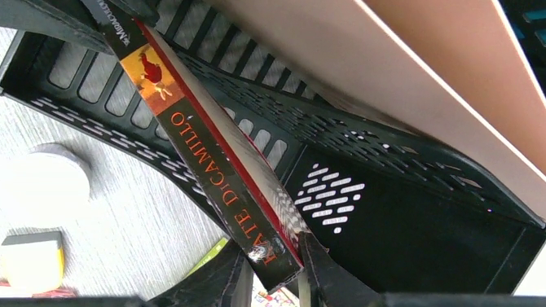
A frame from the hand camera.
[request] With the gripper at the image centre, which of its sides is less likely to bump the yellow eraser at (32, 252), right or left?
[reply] right
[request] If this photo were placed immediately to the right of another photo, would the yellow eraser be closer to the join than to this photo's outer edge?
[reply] yes
